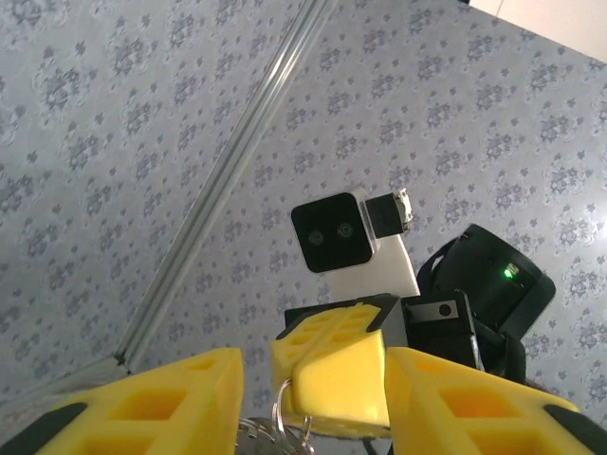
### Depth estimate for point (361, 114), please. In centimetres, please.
69.6 cm

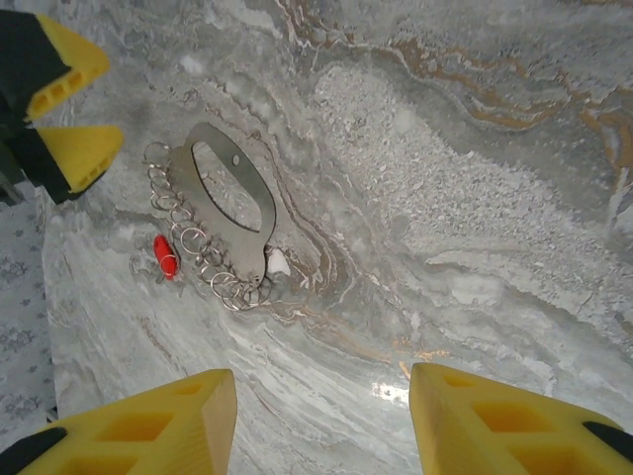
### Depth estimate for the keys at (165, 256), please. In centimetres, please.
35.0 cm

